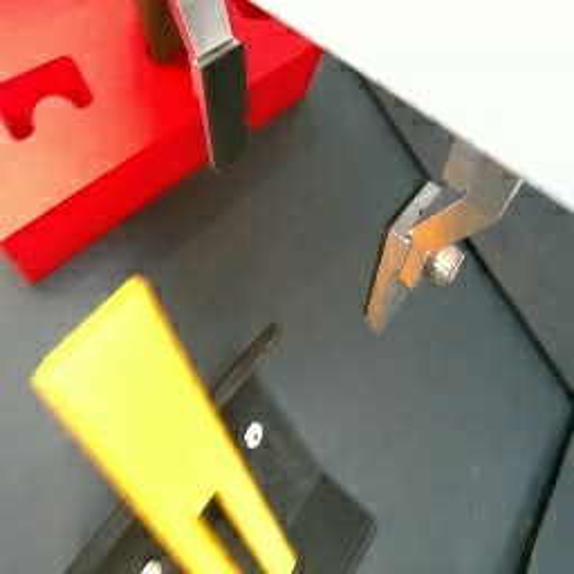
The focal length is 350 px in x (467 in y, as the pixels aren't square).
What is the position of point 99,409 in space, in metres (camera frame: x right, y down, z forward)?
(-0.060, 0.031, 0.116)

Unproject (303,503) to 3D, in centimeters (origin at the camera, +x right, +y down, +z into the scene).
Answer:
(1.5, 10.0, 21.5)

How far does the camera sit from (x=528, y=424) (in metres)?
0.292

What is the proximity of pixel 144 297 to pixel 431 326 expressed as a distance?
238 mm

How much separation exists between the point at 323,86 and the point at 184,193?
148 mm

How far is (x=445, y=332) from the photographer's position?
0.287 metres

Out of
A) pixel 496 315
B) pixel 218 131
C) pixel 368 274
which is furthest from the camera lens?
pixel 496 315

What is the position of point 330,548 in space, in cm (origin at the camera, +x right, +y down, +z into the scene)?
(2.8, 11.0, 19.4)

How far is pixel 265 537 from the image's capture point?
0.175 metres

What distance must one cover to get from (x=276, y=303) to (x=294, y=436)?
0.068m

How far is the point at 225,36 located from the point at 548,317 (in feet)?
1.033

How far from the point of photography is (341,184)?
288mm

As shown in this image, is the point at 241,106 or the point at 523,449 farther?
the point at 523,449

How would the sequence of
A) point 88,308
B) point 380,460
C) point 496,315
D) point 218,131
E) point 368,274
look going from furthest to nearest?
point 496,315, point 368,274, point 380,460, point 88,308, point 218,131

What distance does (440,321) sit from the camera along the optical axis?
11.35 inches

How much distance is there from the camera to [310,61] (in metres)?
0.259

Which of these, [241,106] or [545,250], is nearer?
[241,106]

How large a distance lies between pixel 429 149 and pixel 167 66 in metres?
0.222

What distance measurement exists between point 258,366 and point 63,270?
0.419 ft

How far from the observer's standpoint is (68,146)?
177 mm

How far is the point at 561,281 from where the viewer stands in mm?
292

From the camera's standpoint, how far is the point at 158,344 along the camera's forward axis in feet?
0.408

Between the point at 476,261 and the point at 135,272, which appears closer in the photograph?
the point at 135,272
